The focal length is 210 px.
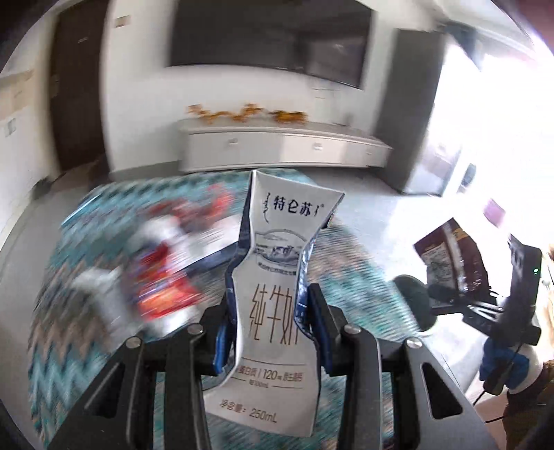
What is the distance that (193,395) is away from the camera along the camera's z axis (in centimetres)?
4.7

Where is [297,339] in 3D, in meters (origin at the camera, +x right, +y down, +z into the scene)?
(0.011, 0.049, 0.090)

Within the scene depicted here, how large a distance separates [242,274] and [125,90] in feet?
5.271

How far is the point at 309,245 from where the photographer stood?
11.5 cm

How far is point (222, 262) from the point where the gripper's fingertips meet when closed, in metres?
0.186

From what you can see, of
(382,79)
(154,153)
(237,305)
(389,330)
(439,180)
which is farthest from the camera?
(439,180)

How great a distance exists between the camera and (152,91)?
1.007 meters

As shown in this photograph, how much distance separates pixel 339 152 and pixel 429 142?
0.889 metres

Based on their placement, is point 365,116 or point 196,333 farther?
point 365,116

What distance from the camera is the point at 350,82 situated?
1389 mm

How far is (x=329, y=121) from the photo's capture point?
65.52 inches

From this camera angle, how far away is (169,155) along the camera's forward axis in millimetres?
1383

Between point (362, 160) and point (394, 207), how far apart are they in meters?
0.518

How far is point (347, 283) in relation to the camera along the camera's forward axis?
1.000 ft

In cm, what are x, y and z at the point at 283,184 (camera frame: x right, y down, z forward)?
(0.5, -2.8, 12.0)

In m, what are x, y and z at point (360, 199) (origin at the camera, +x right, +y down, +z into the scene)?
(0.662, -0.259, 1.528)

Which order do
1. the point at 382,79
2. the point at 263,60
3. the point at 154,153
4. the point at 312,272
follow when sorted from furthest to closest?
the point at 382,79
the point at 154,153
the point at 263,60
the point at 312,272

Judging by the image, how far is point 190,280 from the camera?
27.2 centimetres

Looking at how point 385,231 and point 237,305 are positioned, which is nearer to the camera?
point 237,305

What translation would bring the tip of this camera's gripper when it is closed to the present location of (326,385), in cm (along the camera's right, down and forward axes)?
(5.9, 13.8, 6.0)

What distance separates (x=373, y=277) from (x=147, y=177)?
5.051 feet

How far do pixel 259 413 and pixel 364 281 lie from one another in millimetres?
287

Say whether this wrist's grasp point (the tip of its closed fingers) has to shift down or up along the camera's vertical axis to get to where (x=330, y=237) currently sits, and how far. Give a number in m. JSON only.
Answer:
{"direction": "up", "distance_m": 0.027}

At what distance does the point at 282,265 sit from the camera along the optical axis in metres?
0.111

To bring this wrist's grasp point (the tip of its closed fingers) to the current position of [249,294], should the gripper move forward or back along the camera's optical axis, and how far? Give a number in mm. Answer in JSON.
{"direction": "back", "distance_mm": 29}

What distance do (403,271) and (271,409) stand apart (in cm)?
118.6

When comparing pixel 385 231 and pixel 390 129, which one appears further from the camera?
pixel 390 129
